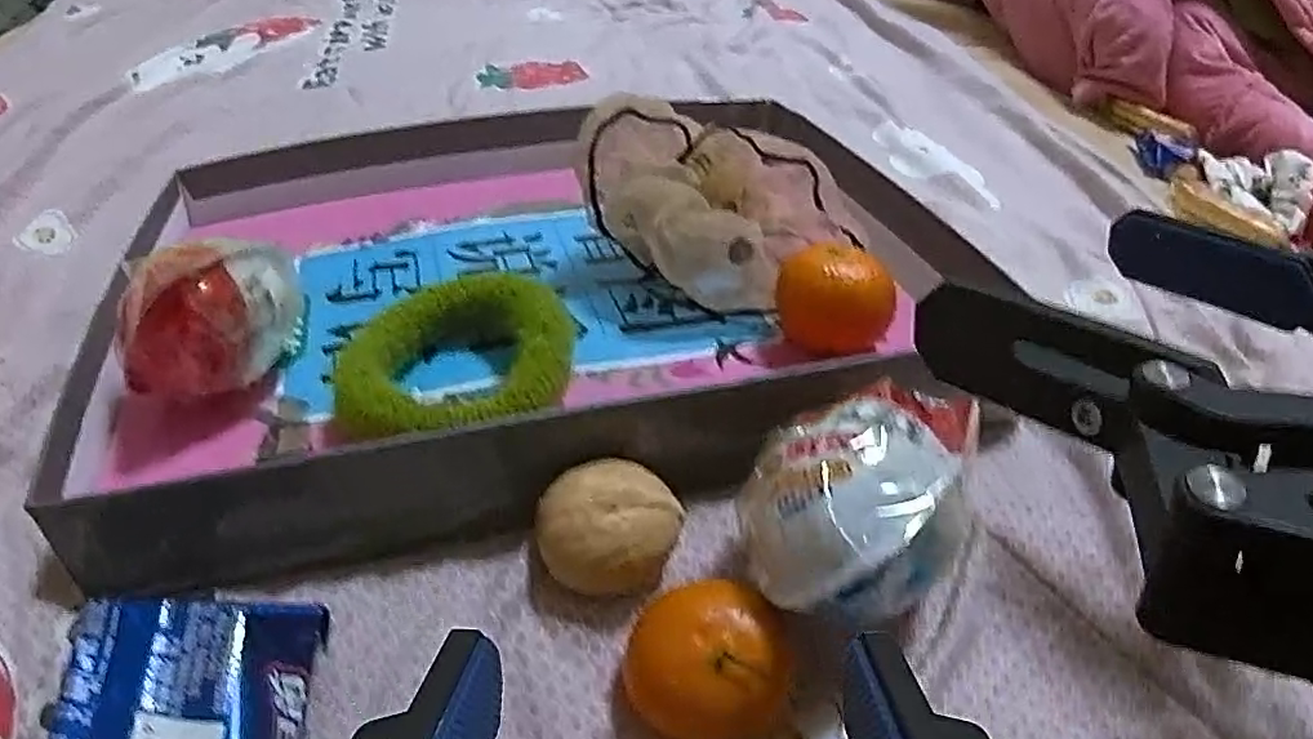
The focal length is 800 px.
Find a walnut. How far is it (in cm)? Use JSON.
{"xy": [609, 546], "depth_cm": 17.8}
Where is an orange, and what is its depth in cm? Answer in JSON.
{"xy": [833, 297], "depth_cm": 24.2}
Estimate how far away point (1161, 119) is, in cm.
53.4
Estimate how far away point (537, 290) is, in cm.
23.7
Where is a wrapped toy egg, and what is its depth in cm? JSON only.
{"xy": [209, 317], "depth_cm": 19.6}
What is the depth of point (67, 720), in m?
0.124
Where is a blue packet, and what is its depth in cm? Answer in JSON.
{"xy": [176, 713], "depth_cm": 13.4}
